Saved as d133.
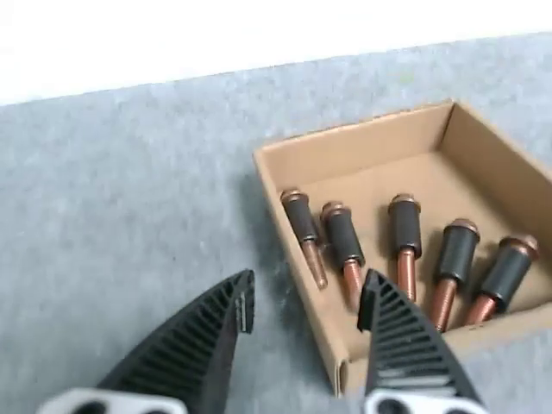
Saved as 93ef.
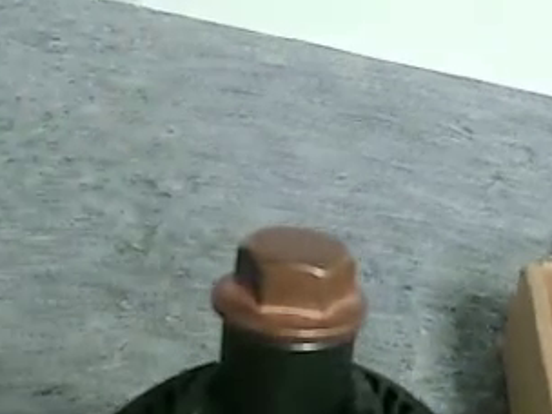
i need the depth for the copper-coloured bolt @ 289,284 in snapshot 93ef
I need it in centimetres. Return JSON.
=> {"answer_cm": 10.9}
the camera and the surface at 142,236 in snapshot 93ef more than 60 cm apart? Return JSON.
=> {"answer": false}
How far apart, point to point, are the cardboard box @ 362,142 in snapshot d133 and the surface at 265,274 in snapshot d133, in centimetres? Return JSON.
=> {"answer_cm": 11.3}
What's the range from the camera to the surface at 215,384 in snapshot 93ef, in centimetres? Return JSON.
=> {"answer_cm": 11.8}
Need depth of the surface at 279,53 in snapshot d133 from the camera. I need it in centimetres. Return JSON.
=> {"answer_cm": 40.7}
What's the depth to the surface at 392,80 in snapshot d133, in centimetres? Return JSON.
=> {"answer_cm": 37.2}
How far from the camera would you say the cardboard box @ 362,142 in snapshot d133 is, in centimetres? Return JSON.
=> {"answer_cm": 26.8}
